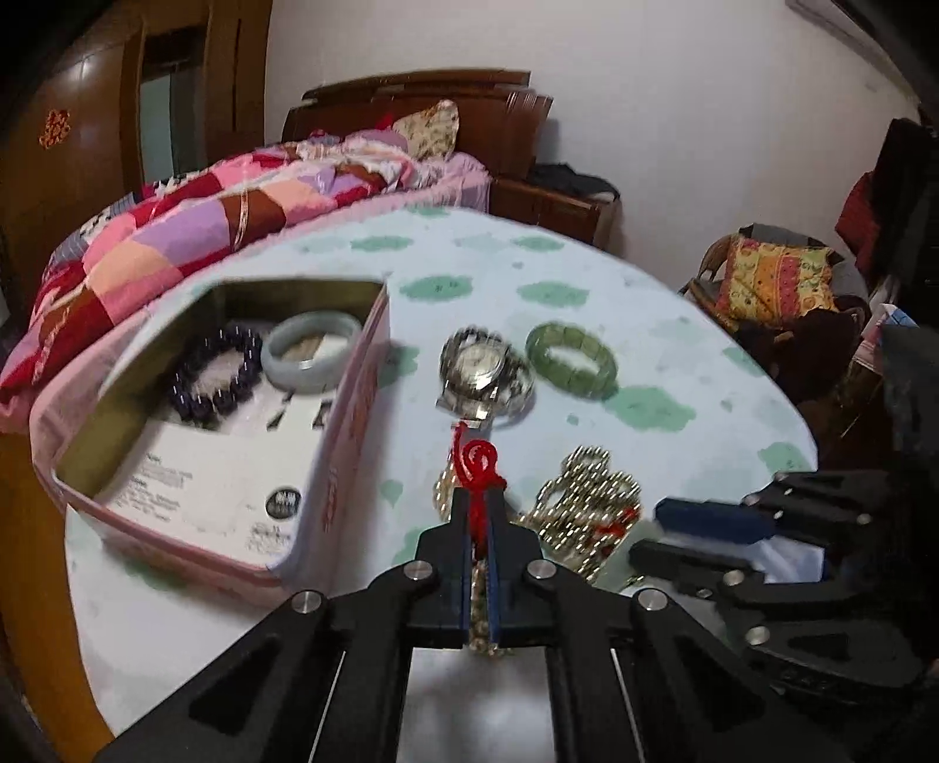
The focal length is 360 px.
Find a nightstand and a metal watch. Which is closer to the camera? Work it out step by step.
Nightstand: at (585, 220), depth ≈ 134.6 cm
Metal watch: at (487, 380), depth ≈ 21.5 cm
Compare the depths: 21.5 < 134.6
Closer: metal watch
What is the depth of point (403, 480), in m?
0.172
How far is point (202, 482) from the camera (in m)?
0.145
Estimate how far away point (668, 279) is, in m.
1.654
